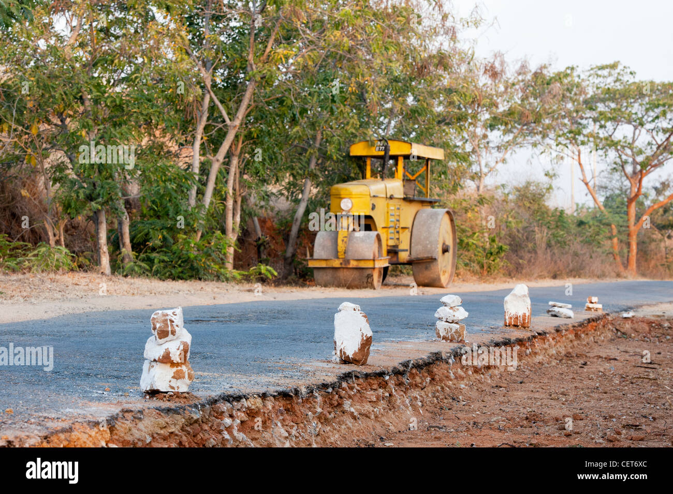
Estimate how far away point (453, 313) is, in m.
13.430
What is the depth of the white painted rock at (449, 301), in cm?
1321.1
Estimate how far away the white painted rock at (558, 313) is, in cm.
2007.8
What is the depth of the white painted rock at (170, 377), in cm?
723.0
